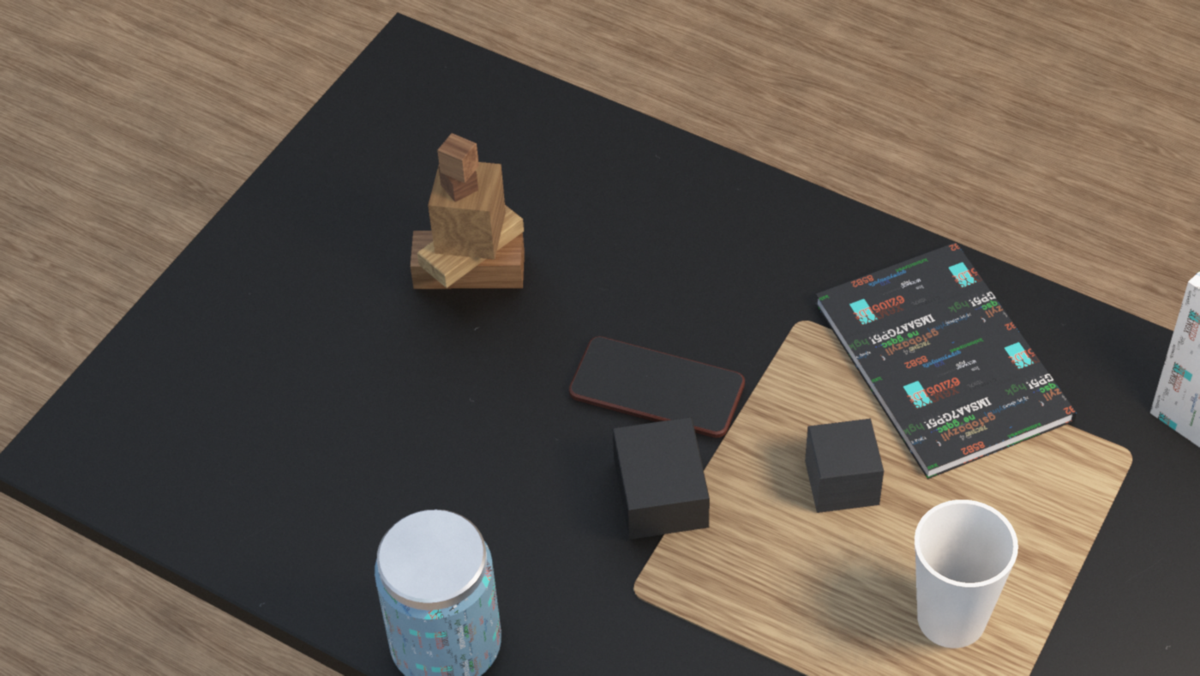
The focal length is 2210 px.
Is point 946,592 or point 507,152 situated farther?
point 507,152

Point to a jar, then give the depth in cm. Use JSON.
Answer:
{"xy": [438, 595], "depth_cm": 162.7}

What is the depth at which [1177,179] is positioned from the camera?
9.499 ft

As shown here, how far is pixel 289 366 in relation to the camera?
1925 mm

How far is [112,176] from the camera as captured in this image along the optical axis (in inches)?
116.22

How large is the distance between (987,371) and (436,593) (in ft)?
1.77

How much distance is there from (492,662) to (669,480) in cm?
20.4

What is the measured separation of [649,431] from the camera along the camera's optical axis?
1.81 m

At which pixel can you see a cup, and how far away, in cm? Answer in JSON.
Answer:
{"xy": [965, 558], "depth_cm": 173.1}

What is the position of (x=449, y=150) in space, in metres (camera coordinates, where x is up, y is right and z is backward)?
(0.156, -0.126, -1.847)

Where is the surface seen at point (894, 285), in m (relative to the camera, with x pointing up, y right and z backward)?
(0.046, 0.258, -1.940)

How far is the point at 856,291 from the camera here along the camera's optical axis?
76.28 inches

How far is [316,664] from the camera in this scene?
98.16 inches

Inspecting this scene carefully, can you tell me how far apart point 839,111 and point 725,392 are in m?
1.18

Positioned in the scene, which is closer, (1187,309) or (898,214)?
(1187,309)

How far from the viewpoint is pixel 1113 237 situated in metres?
2.84

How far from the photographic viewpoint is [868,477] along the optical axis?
5.845 feet

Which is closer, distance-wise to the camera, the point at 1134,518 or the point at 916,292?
the point at 1134,518

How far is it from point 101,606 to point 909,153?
3.920 feet
